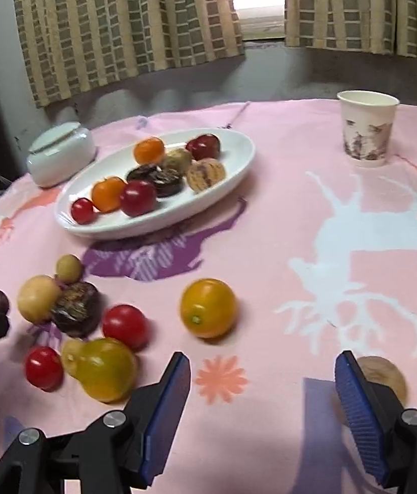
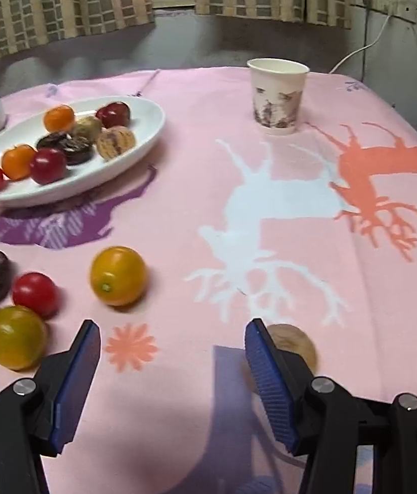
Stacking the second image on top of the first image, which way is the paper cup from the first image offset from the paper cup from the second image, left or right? right
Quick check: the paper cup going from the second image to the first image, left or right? right
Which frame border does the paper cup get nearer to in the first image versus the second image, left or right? right
